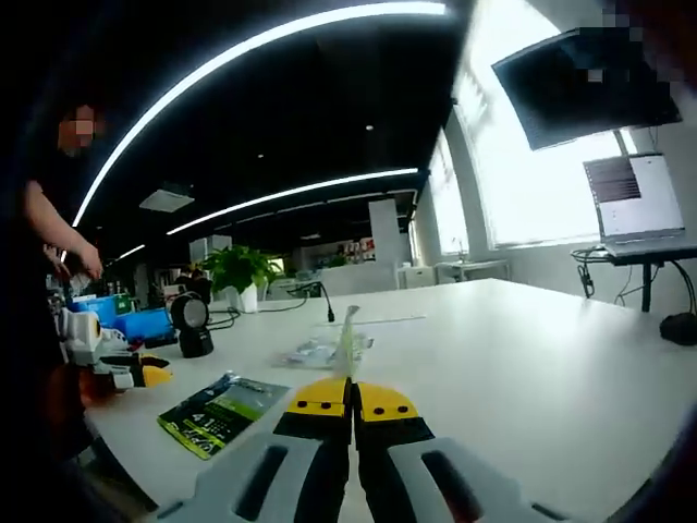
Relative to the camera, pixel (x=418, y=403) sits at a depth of 20.3 cm.
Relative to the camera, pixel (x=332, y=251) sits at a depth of 524.6 cm.
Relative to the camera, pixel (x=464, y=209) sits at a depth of 241.0 cm.
